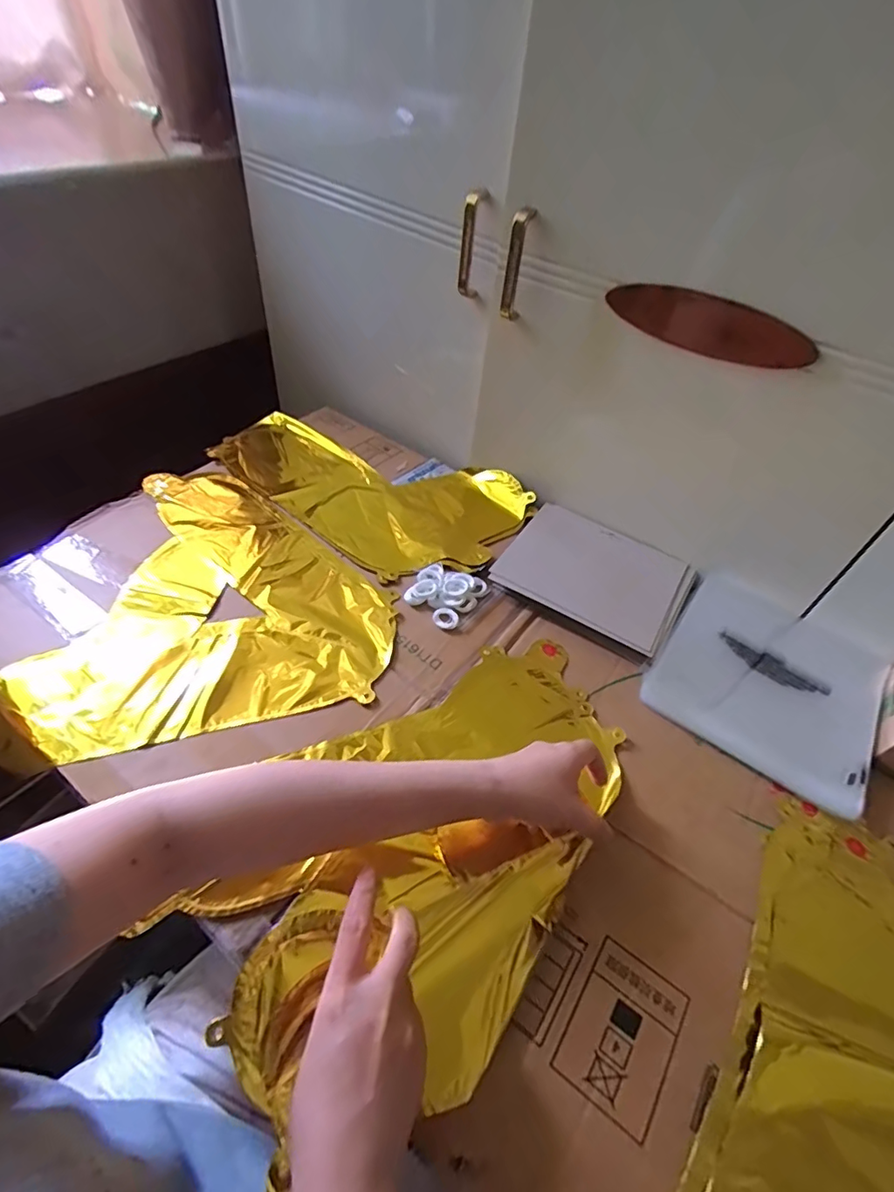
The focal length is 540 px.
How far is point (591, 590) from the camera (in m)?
0.621
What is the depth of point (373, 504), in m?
0.713
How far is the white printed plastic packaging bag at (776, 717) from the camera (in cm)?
55.6
